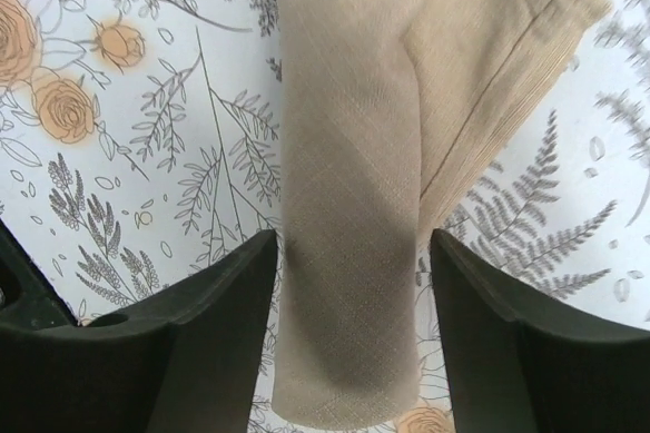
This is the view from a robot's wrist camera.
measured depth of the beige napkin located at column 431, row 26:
163mm
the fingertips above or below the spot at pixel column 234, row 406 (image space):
above
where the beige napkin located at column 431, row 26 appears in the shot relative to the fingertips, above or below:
above
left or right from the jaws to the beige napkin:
right
